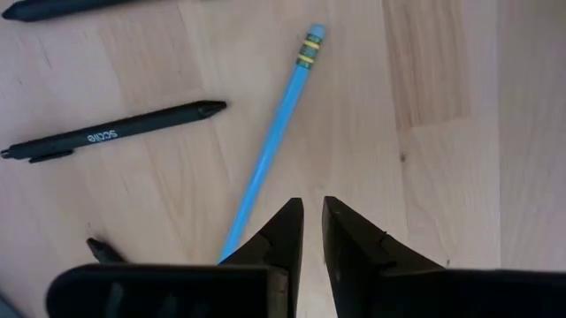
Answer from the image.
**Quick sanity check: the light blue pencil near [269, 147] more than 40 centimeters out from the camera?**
no

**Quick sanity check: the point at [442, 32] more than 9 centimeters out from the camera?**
yes

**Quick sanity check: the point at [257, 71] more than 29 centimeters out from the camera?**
no

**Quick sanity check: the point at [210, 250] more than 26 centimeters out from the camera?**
no

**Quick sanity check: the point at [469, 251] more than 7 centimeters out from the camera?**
yes

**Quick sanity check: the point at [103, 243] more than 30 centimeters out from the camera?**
no

